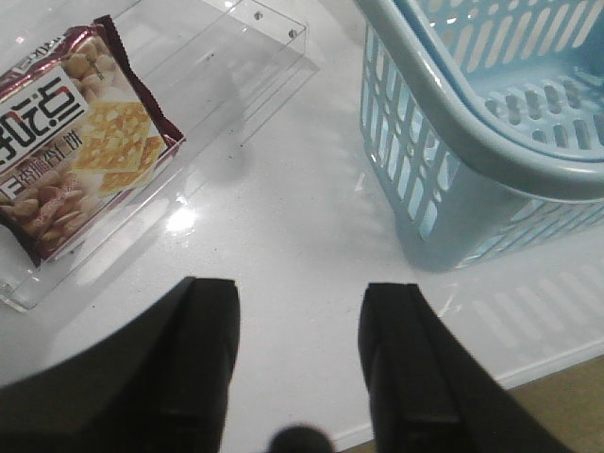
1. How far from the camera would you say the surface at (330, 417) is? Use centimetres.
30.8 centimetres
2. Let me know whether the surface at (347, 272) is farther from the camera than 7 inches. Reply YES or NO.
YES
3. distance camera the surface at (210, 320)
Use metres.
0.099 metres
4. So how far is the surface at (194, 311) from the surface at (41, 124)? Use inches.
9.9 inches
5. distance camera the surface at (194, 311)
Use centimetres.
10.2 centimetres
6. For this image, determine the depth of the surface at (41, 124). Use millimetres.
295 millimetres
